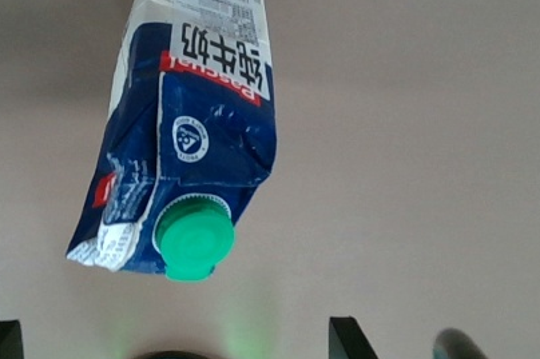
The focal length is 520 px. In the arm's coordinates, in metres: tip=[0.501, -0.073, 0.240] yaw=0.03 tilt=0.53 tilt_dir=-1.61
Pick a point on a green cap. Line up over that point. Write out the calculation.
Green cap: at (197, 228)
Spot straight below the gripper: (185, 225)
Error right in the picture: about 0.005 m
Error up in the picture: about -0.003 m
Picture right, in the arm's axes = (cos(yaw), sin(yaw)) = (cos(0.03), sin(0.03)) = (1.000, 0.030)
Picture up, in the arm's axes = (-sin(yaw), cos(yaw)) = (-0.030, 1.000)
Move = error right * picture right + error up * picture up = 0.005 * (1.000, 0.030) + (-0.003) * (-0.030, 1.000) = (0.005, -0.003) m
New position = tip + move = (0.501, -0.073) + (0.005, -0.003) = (0.506, -0.076) m
Length of the move = sqrt(0.005^2 + (-0.003)^2) = 0.006 m
Lined up before moving (within 0.02 m)? 0.006 < 0.02, so yes
